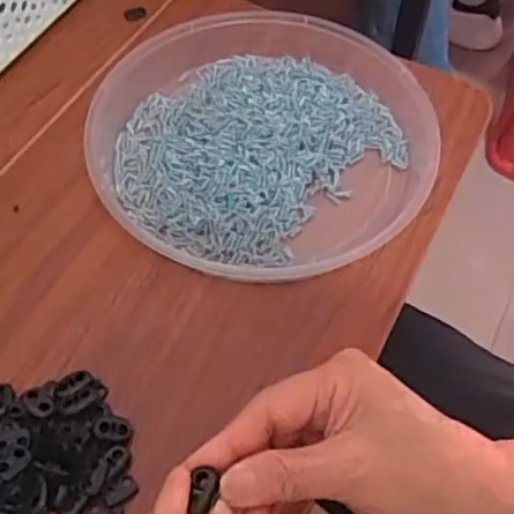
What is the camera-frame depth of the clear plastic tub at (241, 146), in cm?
51.0
